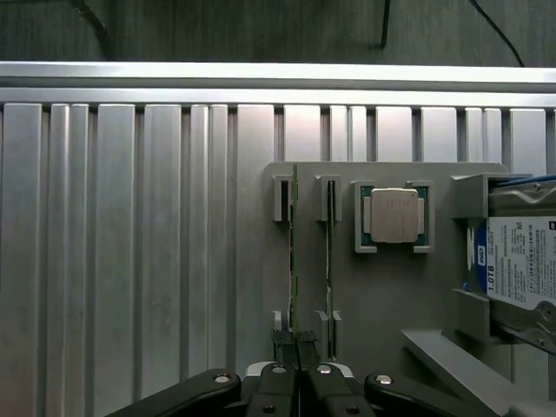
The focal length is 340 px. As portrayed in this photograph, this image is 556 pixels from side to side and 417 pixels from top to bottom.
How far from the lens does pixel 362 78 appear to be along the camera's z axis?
0.968 feet

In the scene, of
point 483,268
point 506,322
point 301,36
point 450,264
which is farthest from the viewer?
point 301,36

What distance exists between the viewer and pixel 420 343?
0.856 ft

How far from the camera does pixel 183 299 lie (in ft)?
0.941

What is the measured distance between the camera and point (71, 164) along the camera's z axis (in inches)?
11.29

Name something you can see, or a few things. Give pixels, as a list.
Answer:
- ram (294, 244)

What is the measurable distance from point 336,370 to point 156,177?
231mm

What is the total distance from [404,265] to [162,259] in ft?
0.663

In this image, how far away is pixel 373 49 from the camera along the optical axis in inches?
46.05

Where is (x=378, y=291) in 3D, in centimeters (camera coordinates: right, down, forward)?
(8.3, 6.5, 28.2)

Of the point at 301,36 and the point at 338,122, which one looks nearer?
the point at 338,122

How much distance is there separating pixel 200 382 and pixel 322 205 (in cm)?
18.1

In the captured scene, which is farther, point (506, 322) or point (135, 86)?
point (135, 86)

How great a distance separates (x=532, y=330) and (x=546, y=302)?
0.076ft

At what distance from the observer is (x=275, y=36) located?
3.783 feet

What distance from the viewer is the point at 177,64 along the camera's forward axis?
11.50 inches

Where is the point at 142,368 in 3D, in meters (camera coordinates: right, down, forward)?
(-0.113, 0.131, 0.284)

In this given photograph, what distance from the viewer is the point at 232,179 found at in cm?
29.2
